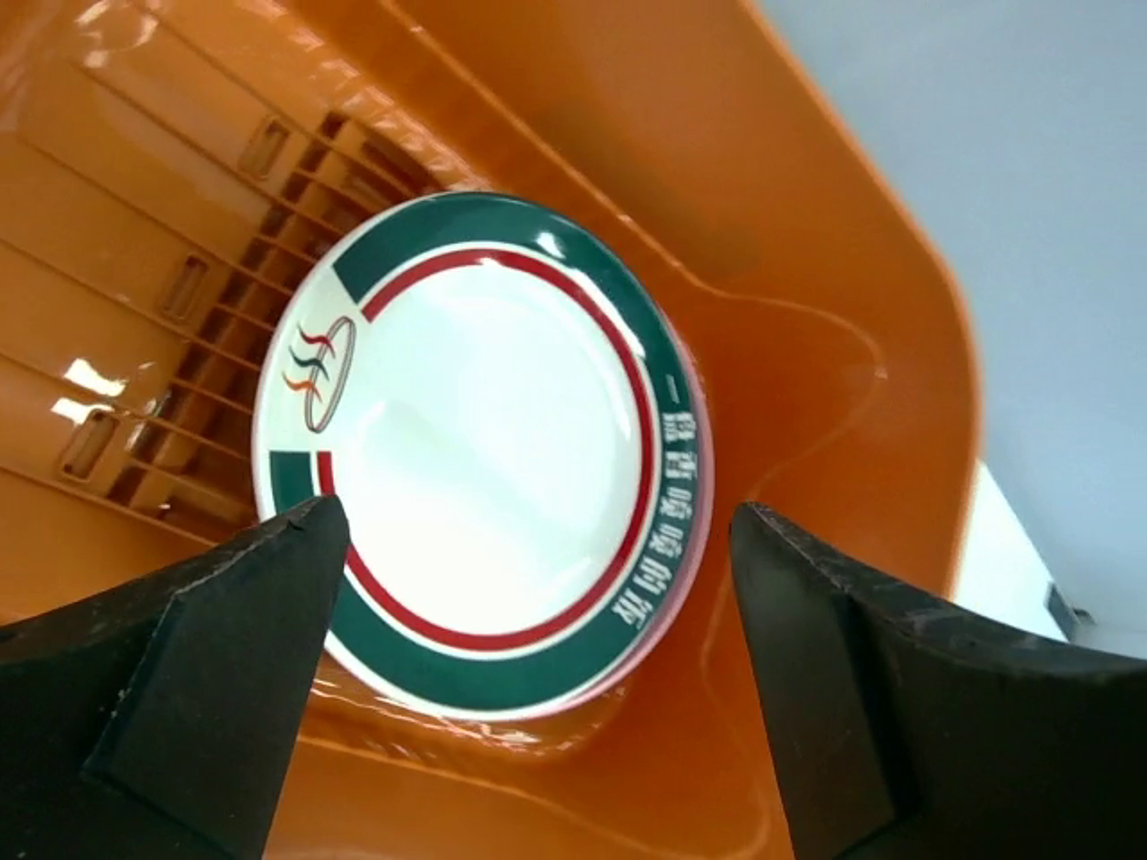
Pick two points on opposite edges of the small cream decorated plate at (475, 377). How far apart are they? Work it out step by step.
Real span: about 19.9 cm
Opposite edges: (367, 225), (598, 687)
Span in the image = sqrt((598 - 367)^2 + (687 - 225)^2) = 517 px
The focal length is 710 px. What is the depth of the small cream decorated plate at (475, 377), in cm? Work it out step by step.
Depth = focal length * real span / span in the image = 710 * 19.9 / 517 = 27.3 cm
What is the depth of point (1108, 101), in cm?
42.2
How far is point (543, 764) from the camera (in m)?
0.335
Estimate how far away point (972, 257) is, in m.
0.559
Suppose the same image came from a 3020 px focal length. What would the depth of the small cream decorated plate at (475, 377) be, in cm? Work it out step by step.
Depth = focal length * real span / span in the image = 3020 * 19.9 / 517 = 116.2 cm
